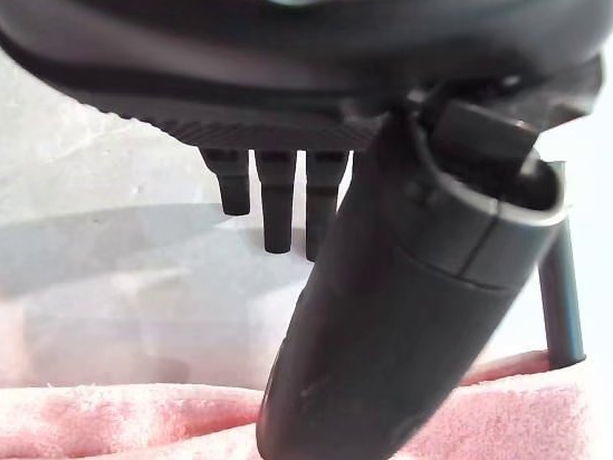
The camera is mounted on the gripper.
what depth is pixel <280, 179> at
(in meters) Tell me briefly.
The depth at pixel <280, 179> is 0.158 meters.
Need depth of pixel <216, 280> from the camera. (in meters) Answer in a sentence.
From the viewpoint of this photo, pixel <216, 280> is 0.195 meters away.
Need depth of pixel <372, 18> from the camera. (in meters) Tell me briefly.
Pixel <372, 18> sits 0.042 meters from the camera.
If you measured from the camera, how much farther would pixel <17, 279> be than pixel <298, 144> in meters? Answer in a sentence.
Behind pixel <298, 144>, at a greater camera distance, sits pixel <17, 279>, by 0.107 meters.
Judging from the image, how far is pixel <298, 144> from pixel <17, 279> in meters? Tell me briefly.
Pixel <298, 144> and pixel <17, 279> sit about 0.202 meters from each other.
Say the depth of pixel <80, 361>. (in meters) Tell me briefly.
In camera coordinates, pixel <80, 361> has a depth of 0.183 meters.
